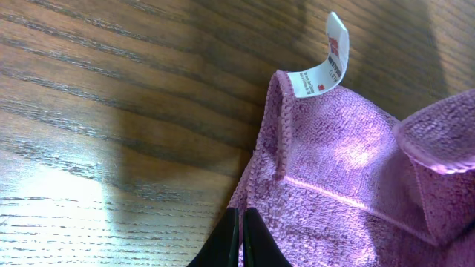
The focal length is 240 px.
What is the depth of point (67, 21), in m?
0.092
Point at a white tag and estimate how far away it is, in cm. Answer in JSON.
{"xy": [314, 81], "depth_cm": 12.8}
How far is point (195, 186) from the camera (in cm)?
11.8
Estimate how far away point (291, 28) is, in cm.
12.5
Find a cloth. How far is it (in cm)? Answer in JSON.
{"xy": [358, 189], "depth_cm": 14.6}
